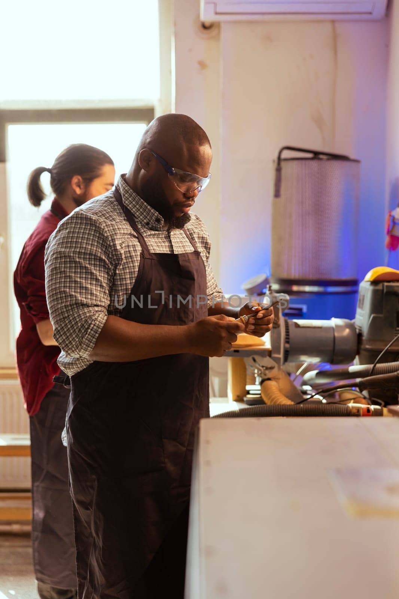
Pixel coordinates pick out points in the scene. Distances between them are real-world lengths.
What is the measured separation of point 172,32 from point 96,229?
233 cm

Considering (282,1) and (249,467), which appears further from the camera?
(282,1)

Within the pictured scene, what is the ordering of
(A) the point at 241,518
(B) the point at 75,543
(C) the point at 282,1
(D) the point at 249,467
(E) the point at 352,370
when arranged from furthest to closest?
1. (C) the point at 282,1
2. (E) the point at 352,370
3. (B) the point at 75,543
4. (D) the point at 249,467
5. (A) the point at 241,518

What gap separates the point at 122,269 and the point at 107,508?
56 centimetres

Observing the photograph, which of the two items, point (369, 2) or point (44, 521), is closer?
point (44, 521)

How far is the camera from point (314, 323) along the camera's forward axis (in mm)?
1923

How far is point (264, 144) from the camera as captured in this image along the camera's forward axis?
2.76 m

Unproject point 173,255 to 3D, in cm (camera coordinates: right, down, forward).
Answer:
(-7, -11, 135)

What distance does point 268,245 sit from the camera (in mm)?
2846

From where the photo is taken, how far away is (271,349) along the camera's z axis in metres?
1.82

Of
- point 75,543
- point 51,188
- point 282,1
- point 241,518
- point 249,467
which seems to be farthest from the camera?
point 282,1

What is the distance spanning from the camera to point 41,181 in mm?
3123

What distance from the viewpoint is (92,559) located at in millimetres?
1296

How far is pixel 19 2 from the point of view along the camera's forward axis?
10.4 ft

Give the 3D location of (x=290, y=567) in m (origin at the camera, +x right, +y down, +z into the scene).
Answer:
(0.10, 0.28, 0.56)

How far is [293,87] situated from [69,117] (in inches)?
54.1

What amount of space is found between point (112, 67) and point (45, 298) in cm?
193

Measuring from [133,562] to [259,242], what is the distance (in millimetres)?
1905

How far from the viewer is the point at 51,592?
2152 mm

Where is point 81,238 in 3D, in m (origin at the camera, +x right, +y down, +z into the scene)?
(-0.27, -0.14, 1.22)

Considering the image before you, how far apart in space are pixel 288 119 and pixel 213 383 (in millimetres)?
1457

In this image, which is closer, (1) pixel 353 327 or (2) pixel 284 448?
(2) pixel 284 448

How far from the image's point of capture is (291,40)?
267 centimetres
